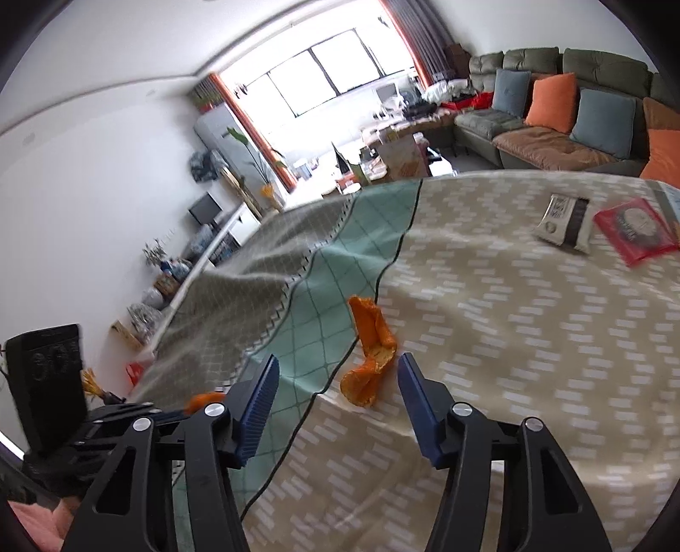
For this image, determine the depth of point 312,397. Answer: From the viewpoint of this photo, point 312,397 is 14.7 centimeters away.
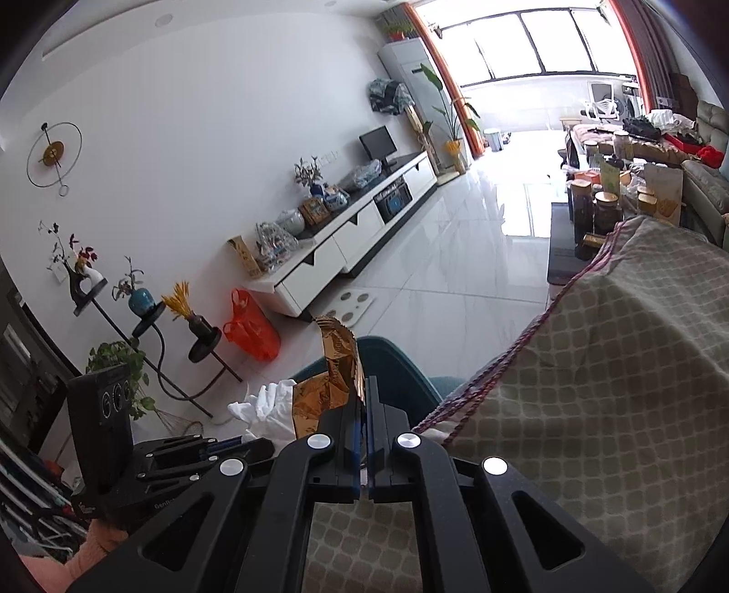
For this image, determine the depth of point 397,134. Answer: From the viewpoint of this photo, point 397,134 is 237.7 centimeters away.
